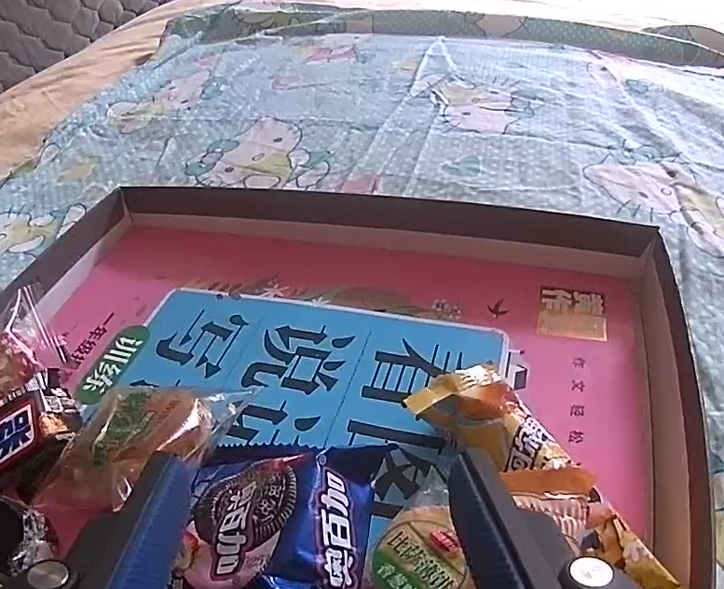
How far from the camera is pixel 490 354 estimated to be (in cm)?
23.4

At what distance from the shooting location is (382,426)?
209mm

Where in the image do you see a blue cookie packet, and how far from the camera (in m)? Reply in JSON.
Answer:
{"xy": [275, 557], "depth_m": 0.129}

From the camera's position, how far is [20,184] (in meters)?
0.404

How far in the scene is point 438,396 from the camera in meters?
0.196

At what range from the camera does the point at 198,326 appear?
260 mm

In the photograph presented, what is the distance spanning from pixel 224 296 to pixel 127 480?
128mm

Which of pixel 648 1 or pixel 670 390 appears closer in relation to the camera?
pixel 670 390

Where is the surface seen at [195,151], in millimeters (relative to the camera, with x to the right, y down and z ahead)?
(-124, -109, 410)

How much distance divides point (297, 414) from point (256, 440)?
1.9 cm

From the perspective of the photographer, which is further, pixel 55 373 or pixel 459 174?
pixel 459 174

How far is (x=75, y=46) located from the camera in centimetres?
75.7

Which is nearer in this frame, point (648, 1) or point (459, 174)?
point (459, 174)

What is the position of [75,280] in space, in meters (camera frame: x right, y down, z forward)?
(-0.159, -0.009, 0.291)

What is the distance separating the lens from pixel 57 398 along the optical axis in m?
0.211

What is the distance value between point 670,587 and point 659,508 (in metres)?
0.040

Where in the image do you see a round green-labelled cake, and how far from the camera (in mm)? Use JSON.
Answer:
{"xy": [419, 562], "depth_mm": 141}

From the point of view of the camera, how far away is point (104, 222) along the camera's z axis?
31.2 cm

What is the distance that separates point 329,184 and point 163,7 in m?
0.685
